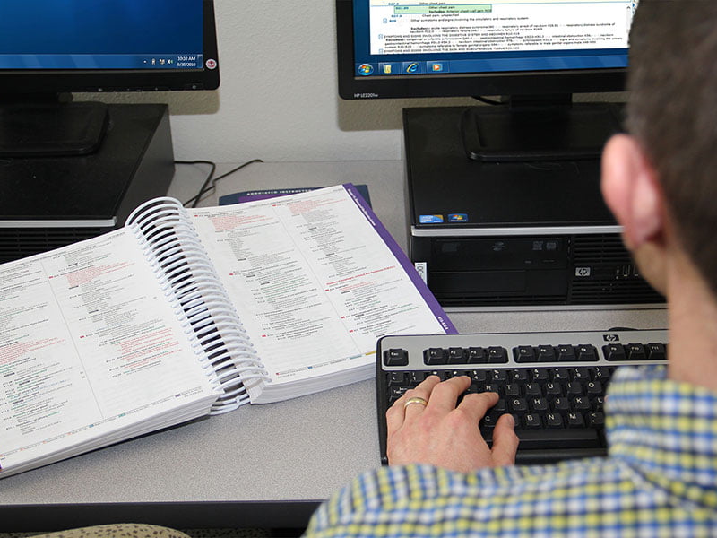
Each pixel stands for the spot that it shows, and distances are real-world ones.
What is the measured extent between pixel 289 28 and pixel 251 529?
748 millimetres

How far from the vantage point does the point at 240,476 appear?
74 cm

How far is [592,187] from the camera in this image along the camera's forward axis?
0.99 m

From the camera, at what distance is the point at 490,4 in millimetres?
996

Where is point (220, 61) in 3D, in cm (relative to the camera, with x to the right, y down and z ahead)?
(-20, -31, 124)

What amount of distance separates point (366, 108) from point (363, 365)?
56 cm

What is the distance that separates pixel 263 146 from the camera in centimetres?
131

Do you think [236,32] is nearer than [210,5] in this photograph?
No

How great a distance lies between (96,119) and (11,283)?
1.09ft

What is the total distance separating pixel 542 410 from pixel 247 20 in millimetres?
733

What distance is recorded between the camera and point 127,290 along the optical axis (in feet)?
2.89

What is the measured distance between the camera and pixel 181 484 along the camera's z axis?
731 mm

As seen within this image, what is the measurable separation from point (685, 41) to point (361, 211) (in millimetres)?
681

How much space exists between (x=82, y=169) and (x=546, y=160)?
577 millimetres

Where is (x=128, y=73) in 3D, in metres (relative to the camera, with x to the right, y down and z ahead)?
(-0.29, -0.24, 1.05)

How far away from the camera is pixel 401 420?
29.9 inches

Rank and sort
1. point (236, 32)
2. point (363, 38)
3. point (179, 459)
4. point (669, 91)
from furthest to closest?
point (236, 32) > point (363, 38) > point (179, 459) > point (669, 91)

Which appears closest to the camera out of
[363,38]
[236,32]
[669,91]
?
[669,91]

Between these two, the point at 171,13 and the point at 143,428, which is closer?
the point at 143,428

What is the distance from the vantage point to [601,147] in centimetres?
107

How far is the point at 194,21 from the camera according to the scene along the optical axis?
1032 mm

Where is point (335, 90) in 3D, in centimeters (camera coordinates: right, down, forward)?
(-3, -27, 127)

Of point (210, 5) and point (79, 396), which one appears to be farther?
point (210, 5)
